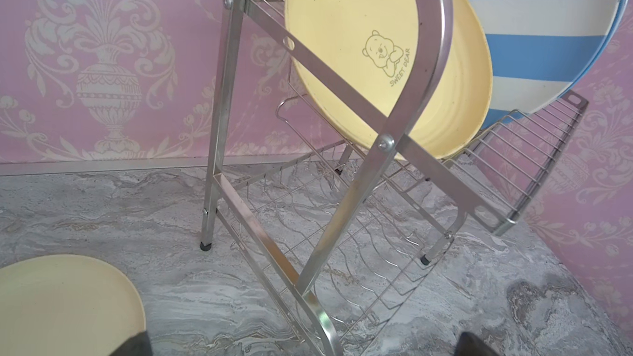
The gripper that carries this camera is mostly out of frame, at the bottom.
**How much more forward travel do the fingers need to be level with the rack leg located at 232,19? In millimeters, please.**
202mm

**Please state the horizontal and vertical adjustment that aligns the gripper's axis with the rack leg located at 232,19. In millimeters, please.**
Left: 50mm, up: 77mm

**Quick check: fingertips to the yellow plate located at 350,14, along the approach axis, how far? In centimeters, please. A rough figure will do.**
25cm

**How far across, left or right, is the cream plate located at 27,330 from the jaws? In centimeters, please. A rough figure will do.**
Left: 29cm

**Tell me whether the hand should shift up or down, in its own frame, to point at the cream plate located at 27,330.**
Down

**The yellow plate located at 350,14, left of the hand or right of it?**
Right

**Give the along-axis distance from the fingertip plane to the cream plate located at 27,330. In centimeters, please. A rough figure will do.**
17cm

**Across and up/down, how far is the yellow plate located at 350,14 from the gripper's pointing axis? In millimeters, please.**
Right: 47mm, up: 79mm

